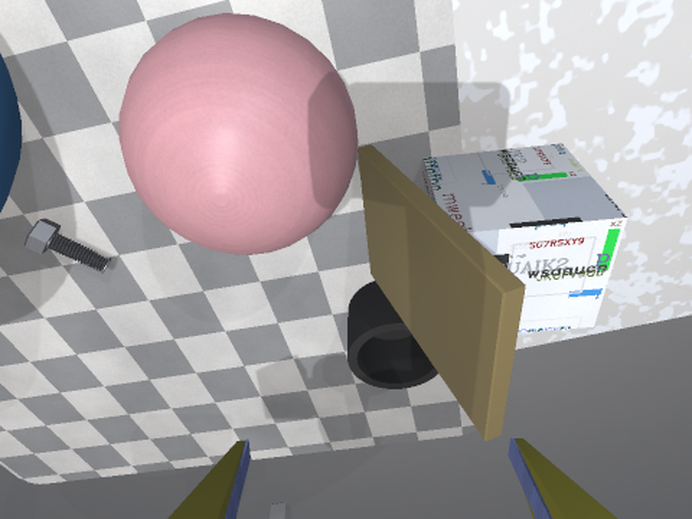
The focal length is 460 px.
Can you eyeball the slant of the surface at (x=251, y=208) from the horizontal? Roughly 10°.
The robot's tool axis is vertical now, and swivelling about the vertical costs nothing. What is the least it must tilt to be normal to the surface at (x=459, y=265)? Roughly 70°.
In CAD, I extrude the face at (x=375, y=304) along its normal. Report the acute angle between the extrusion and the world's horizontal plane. Roughly 1°.
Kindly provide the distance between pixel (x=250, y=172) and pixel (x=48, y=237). Roughly 12.6 cm.
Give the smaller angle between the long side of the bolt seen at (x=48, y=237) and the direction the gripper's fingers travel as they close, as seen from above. Roughly 37°.
